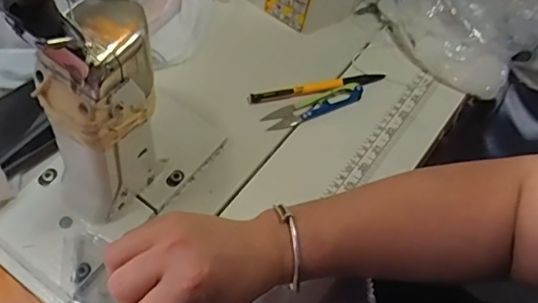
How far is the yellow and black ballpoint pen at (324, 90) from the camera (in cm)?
53.4
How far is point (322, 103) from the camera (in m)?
0.52
